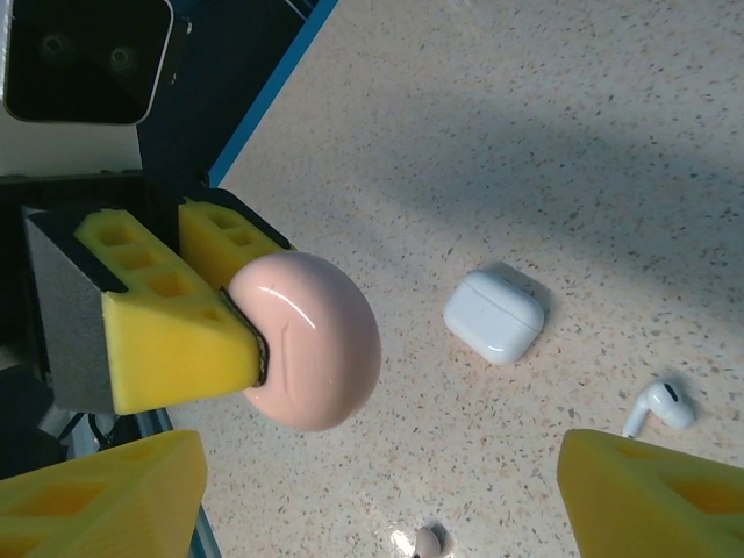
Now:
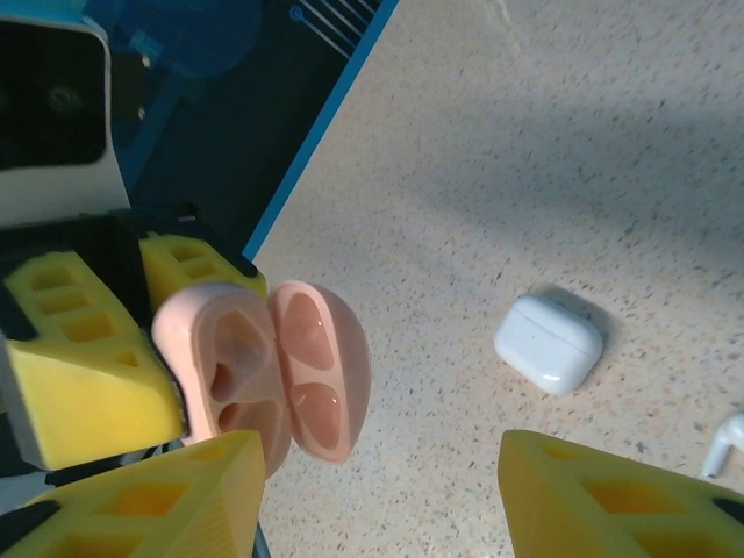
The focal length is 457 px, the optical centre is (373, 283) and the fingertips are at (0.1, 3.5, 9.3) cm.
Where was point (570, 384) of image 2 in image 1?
[512, 355]
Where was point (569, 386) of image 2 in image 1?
[511, 357]
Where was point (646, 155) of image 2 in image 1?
[593, 146]
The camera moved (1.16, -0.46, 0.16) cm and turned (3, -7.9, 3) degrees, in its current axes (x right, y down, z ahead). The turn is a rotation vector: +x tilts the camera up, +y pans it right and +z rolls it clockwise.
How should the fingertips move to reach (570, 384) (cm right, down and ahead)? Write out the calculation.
In image 1: (512, 355)
Lens distortion: small
Without the rotation = (512, 355) rotated by (-3, 7.9, -3) degrees = (591, 375)
Disparity in x = 591 - 570 = 21 px
Pixels from centre = 591 - 373 = 218 px
Depth = (focal length * move right - pixels from centre * move ahead) / disparity = (457 * 1.16 - 218 * 0.16) / 21 = (530.12 - 34.88) / 21 = 495.24 / 21 = 23.6 cm
Right of the camera = (x - centre x) * depth / focal length = (570 - 373) * 23.6 / 457 = 10.2 cm
Down from the camera = (y - centre y) * depth / focal length = (384 - 283) * 23.6 / 457 = 5.2 cm
Offset = (right, down, depth) - fingertips = (10.2, 5.2, 23.6) - (0.1, 3.5, 9.3) = (10.1, 1.7, 14.3) cm
If I closed now, would that point be between the fingertips? no
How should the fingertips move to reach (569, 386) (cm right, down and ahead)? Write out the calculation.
In image 1: (511, 357)
Lens distortion: small
Without the rotation = (511, 357) rotated by (-3, 7.9, -3) degrees = (590, 377)
Disparity in x = 590 - 569 = 21 px
Pixels from centre = 590 - 373 = 217 px
Depth = (focal length * move right - pixels from centre * move ahead) / disparity = (457 * 1.16 - 217 * 0.16) / 21 = (530.12 - 34.72) / 21 = 495.4 / 21 = 23.6 cm
Right of the camera = (x - centre x) * depth / focal length = (569 - 373) * 23.6 / 457 = 10.1 cm
Down from the camera = (y - centre y) * depth / focal length = (386 - 283) * 23.6 / 457 = 5.3 cm
Offset = (right, down, depth) - fingertips = (10.1, 5.3, 23.6) - (0.1, 3.5, 9.3) = (10.0, 1.8, 14.3) cm
If I closed now, would that point be between the fingertips? no
